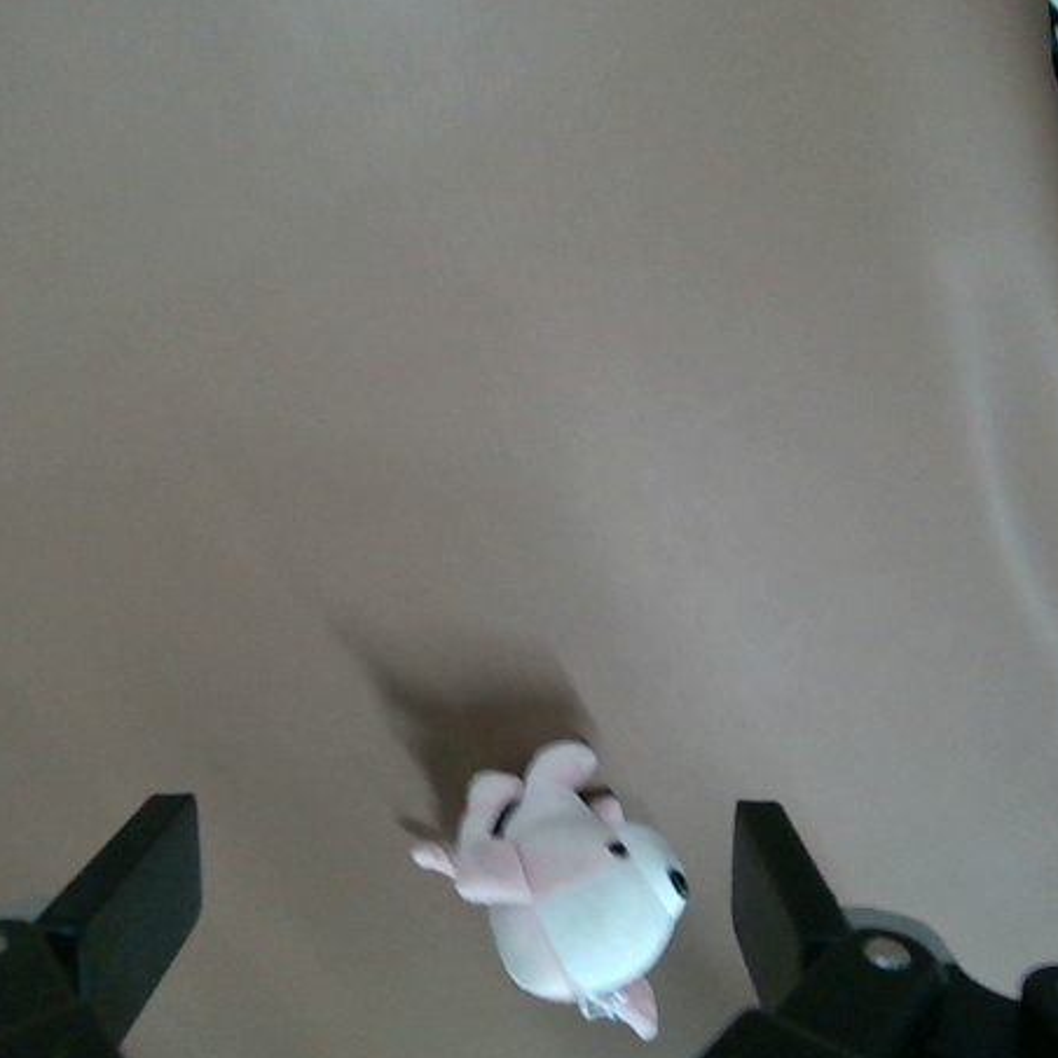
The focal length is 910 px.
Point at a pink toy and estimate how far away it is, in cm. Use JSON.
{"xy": [581, 888], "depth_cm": 50.1}
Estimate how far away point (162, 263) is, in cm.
49.3
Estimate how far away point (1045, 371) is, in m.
0.556
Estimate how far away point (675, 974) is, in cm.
69.3
